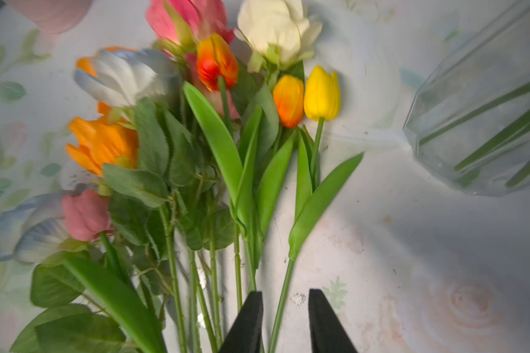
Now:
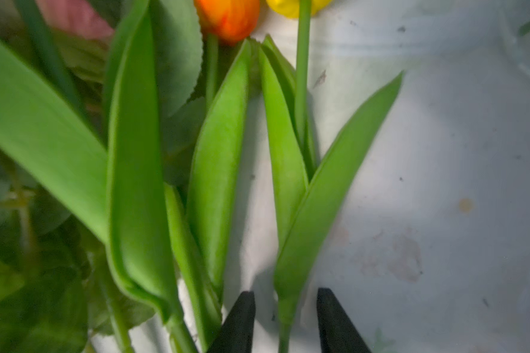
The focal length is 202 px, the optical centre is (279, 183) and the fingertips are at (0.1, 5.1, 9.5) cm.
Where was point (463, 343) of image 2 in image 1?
[380, 291]
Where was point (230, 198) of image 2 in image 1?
[276, 194]
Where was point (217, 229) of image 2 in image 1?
[268, 207]
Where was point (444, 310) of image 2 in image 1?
[373, 272]
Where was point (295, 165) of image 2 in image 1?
[307, 184]
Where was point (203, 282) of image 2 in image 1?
[257, 230]
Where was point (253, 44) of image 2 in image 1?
[297, 130]
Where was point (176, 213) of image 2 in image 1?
[253, 196]
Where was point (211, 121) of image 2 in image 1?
[274, 160]
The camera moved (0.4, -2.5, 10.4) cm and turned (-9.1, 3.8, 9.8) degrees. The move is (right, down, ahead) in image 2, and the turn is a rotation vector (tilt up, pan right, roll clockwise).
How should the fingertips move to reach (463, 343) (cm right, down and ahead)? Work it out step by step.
Same point in image 1: (380, 291)
Lens distortion: small
With the camera's turn undone = (380, 291) rotated by (9.1, -3.8, -9.8) degrees = (371, 235)
Disparity in y = 235 - 343 = -108 px
Pixels from centre = 235 - 183 = 52 px
Depth = (focal length * move down - pixels from centre * move ahead) / disparity = (202 * (-2.5) - 52 * 10.4) / (-108) = (-505 - 540.8) / (-108) = -1045.8 / (-108) = 9.7 cm
Right of the camera ≈ 8.9 cm
Down from the camera ≈ 7.2 cm
Offset = (right, down, depth) - fingertips = (8.9, 7.2, 9.7) - (0.1, 5.1, 9.5) = (8.8, 2.1, 0.2) cm
Between the fingers? no
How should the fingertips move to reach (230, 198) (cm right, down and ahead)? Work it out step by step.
Same point in image 1: (276, 194)
Lens distortion: small
With the camera's turn undone = (276, 194) rotated by (9.1, -3.8, -9.8) degrees = (262, 163)
Disparity in y = 163 - 198 = -35 px
Pixels from centre = 163 - 183 = -20 px
Depth = (focal length * move down - pixels from centre * move ahead) / disparity = (202 * (-2.5) - (-20) * 10.4) / (-35) = (-505 - (-208)) / (-35) = -297 / (-35) = 8.5 cm
Right of the camera = (x - centre x) * depth / focal length = (230 - 279) * 8.5 / 202 = -2.1 cm
Down from the camera = (y - centre y) * depth / focal length = (198 - 183) * 8.5 / 202 = 0.6 cm
Offset = (right, down, depth) - fingertips = (-2.1, 0.6, 8.5) - (0.1, 5.1, 9.5) = (-2.2, -4.5, -1.0) cm
Between the fingers? no
